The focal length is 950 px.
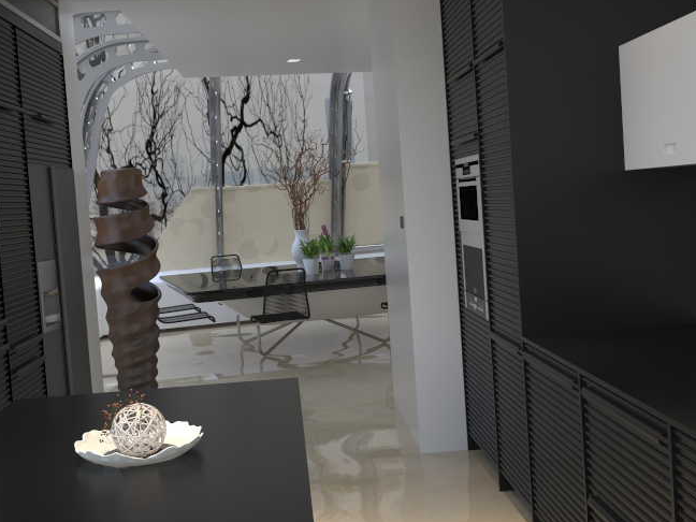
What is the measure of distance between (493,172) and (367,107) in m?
8.04

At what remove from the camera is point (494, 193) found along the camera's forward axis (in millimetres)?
4391

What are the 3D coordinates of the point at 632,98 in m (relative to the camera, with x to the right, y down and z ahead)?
(1.15, -0.66, 3.87)

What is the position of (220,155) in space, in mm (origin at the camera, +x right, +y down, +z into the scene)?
(-1547, -1286, 11521)

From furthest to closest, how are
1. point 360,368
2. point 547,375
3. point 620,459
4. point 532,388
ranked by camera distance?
1. point 360,368
2. point 532,388
3. point 547,375
4. point 620,459

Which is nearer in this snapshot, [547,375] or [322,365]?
[547,375]

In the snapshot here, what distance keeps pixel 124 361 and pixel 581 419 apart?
4638 millimetres

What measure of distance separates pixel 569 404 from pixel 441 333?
2031 millimetres

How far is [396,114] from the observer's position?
541 cm

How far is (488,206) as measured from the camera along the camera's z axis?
4.53 metres

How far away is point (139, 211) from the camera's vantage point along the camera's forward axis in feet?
23.4

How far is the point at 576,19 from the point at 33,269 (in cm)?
312

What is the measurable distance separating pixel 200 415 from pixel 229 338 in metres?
7.85

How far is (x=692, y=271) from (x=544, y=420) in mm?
928

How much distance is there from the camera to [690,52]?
10.9 ft

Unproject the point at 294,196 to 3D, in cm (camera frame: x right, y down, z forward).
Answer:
(-54, -66, 965)

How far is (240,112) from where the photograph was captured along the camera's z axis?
1173 cm

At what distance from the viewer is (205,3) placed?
259 inches

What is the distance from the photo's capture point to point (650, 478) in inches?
107

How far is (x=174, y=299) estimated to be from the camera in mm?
11580

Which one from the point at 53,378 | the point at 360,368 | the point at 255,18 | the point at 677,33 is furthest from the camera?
the point at 360,368

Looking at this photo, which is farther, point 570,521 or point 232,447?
point 570,521

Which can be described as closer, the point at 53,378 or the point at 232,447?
the point at 232,447
